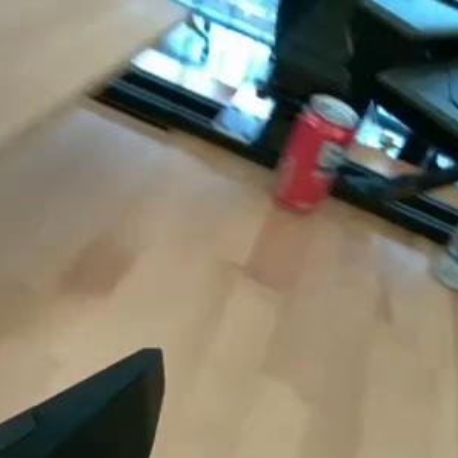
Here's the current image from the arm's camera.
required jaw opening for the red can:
0.062 metres
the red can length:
0.126 metres
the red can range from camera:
0.515 metres
